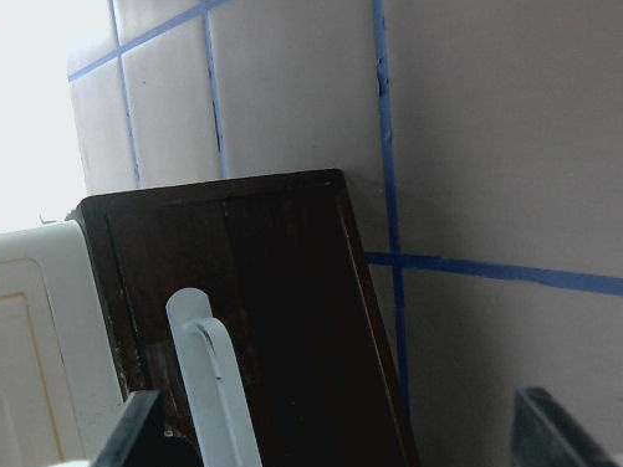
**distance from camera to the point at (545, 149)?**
33.1 centimetres.

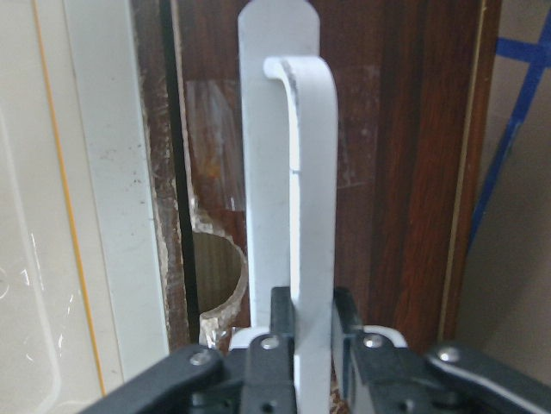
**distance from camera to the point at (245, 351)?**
10.9 centimetres.

